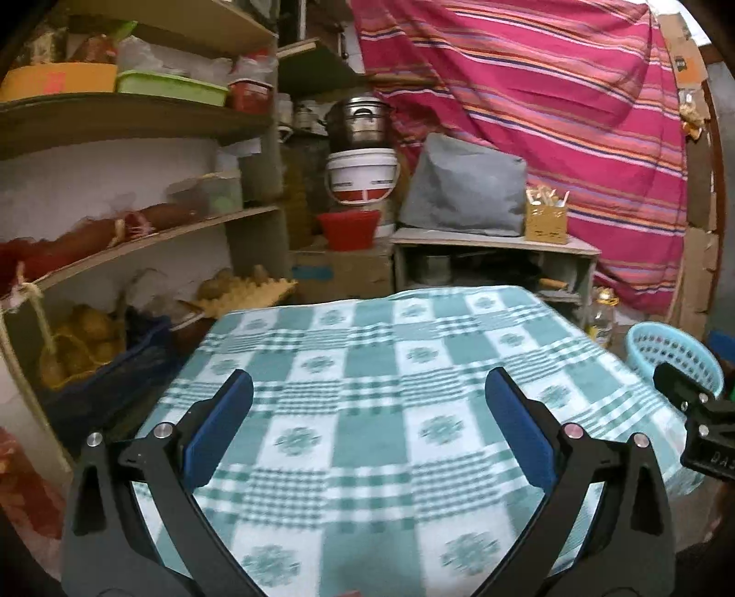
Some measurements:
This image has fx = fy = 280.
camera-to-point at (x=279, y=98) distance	99 centimetres
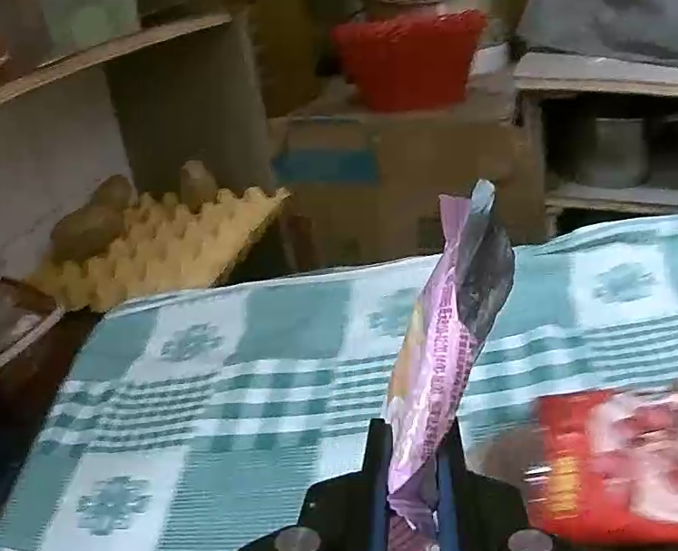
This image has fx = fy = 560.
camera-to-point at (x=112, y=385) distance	38 centimetres
